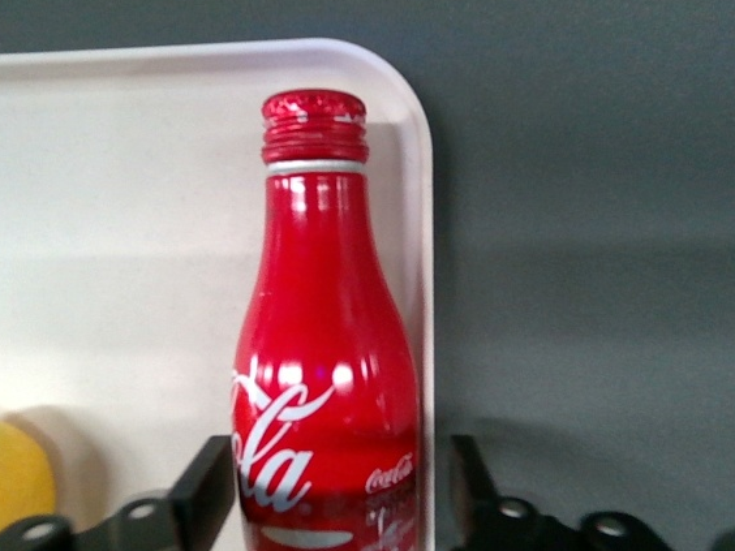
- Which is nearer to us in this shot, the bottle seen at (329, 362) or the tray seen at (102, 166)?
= bottle
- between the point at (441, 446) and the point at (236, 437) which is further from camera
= point at (441, 446)
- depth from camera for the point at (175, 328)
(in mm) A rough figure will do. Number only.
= 176
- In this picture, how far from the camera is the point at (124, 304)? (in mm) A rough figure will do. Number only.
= 177
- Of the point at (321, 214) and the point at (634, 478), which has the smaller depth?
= point at (321, 214)
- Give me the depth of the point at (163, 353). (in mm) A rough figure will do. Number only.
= 177
